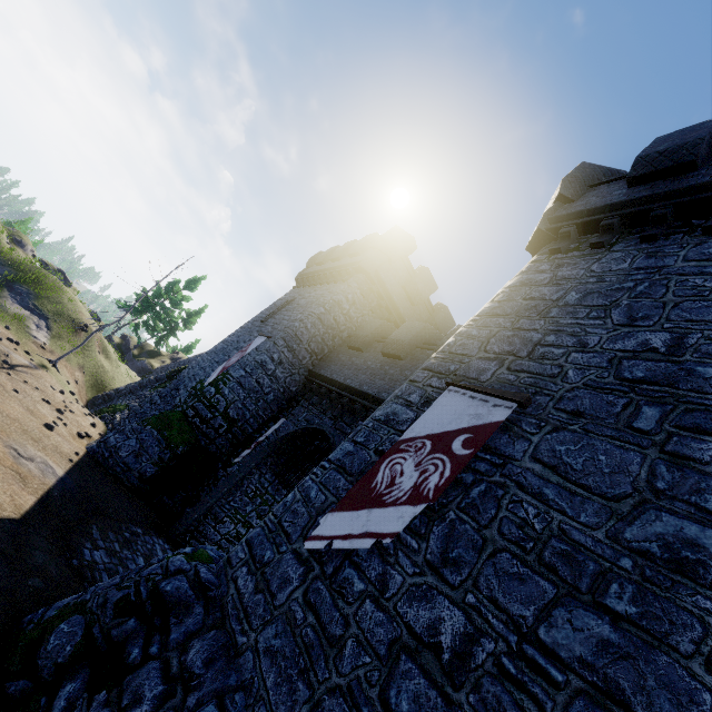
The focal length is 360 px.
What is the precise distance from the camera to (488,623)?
3.61 metres

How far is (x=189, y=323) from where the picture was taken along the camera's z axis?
46.5 m

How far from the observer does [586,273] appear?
7.78 metres

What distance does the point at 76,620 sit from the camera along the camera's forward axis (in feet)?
18.3

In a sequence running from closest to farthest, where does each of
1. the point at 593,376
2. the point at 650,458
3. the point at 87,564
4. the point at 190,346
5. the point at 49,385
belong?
the point at 650,458
the point at 593,376
the point at 87,564
the point at 49,385
the point at 190,346

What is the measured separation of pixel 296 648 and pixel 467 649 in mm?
2194

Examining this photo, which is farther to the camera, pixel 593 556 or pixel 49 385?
pixel 49 385

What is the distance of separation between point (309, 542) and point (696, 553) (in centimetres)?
464

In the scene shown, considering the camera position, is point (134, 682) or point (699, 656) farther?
point (134, 682)

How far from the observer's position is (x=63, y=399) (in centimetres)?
1533

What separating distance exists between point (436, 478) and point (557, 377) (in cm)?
259

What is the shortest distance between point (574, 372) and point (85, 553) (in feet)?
37.5

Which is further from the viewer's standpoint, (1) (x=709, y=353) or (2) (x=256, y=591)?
(2) (x=256, y=591)

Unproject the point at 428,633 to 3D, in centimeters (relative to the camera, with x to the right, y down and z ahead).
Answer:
(78, 297, 381)

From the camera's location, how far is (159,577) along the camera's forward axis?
5949 mm

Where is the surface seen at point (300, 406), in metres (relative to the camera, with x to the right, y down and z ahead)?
(-2.52, 2.32, 16.31)

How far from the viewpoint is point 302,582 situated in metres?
5.19

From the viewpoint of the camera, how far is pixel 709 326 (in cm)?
506

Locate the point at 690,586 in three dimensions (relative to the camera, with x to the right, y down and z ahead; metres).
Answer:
(2.88, 1.99, 3.07)

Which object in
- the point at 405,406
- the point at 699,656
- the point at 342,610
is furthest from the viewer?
the point at 405,406

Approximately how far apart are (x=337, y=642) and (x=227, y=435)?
13.4 meters

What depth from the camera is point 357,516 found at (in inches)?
217

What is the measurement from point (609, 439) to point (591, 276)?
452cm
